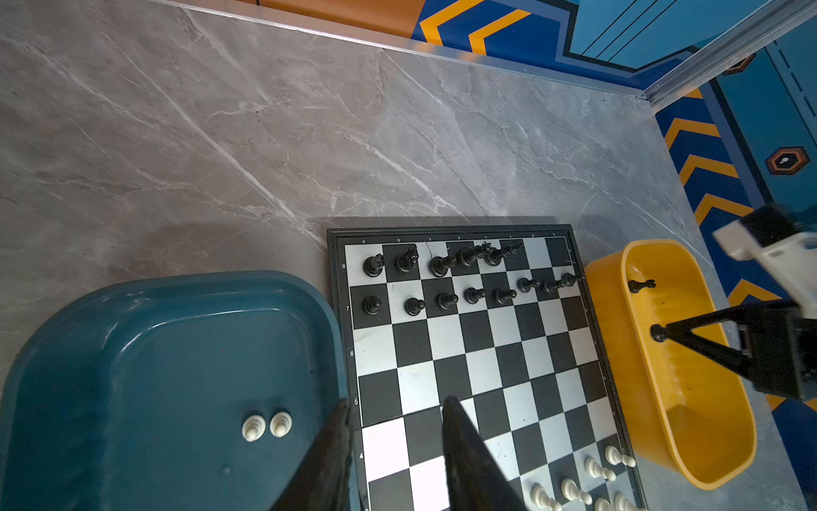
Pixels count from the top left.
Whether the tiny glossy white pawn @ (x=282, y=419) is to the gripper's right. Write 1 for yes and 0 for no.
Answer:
0
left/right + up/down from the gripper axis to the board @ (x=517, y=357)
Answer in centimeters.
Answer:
right 12.7 cm, down 13.9 cm
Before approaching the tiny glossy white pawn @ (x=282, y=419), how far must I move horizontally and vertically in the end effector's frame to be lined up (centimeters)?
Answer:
left 8.9 cm, down 12.2 cm
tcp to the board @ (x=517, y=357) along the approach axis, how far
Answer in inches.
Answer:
around 6.2 in
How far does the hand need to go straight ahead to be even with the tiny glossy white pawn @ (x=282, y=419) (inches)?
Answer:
around 3.3 in
